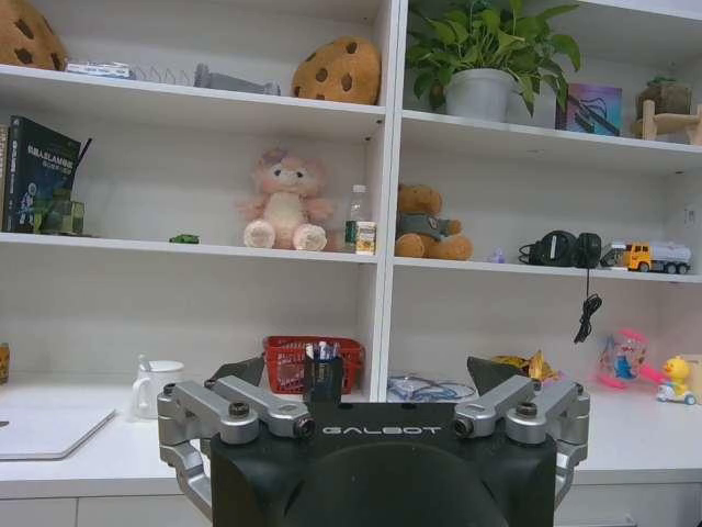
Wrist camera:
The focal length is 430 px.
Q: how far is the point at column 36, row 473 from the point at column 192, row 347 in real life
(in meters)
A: approx 0.569 meters
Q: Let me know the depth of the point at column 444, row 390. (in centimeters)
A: It's roughly 105.1 centimeters from the lens.
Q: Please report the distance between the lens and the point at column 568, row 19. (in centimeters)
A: I'd estimate 114.1 centimeters.
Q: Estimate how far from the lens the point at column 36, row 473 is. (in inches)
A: It's roughly 23.6 inches from the lens.
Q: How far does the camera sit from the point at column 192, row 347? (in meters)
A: Roughly 1.163 meters.
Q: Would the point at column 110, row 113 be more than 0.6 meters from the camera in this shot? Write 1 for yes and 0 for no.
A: 1
